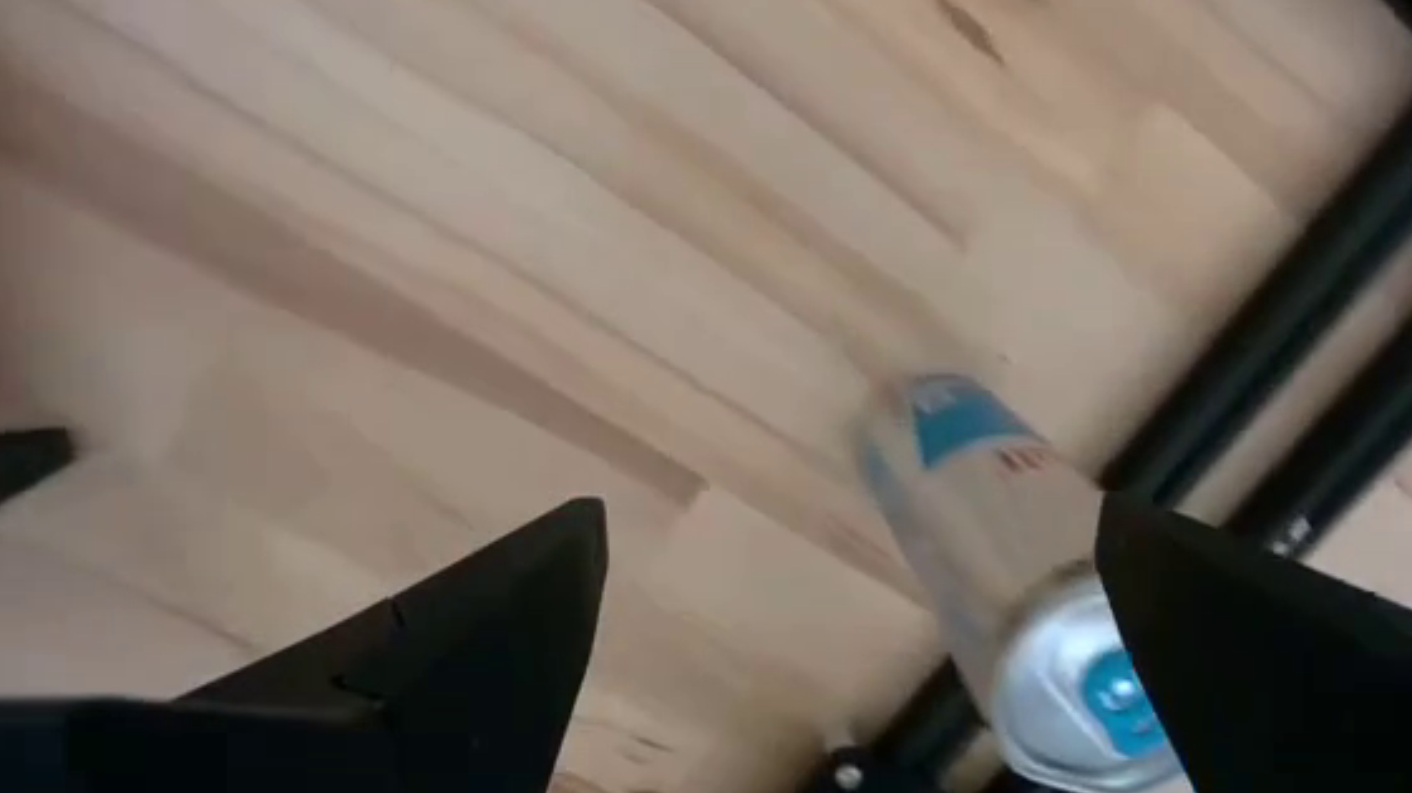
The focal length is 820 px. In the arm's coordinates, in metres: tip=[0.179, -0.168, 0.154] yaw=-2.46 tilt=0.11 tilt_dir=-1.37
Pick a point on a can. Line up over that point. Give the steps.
Can: pixel (987, 507)
Spot straight below the gripper: (792, 311)
Offset right in the picture ≈ 0.042 m
Offset up in the picture ≈ -0.033 m
Picture right, in the arm's axes = (cos(yaw), sin(yaw)) = (cos(-2.46), sin(-2.46)) = (-0.777, -0.630)
Picture up, in the arm's axes = (-sin(yaw), cos(yaw)) = (0.630, -0.777)
Move = offset right * picture right + offset up * picture up = 0.042 * (-0.777, -0.630) + (-0.033) * (0.630, -0.777) = (-0.053, -0.001) m
Goal = tip + move = (0.179, -0.168) + (-0.053, -0.001) = (0.126, -0.169) m
Length of the move = sqrt((-0.053)^2 + (-0.001)^2) = 0.053 m
Already lined up (within 0.02 m)? 0.053 >= 0.02, so no
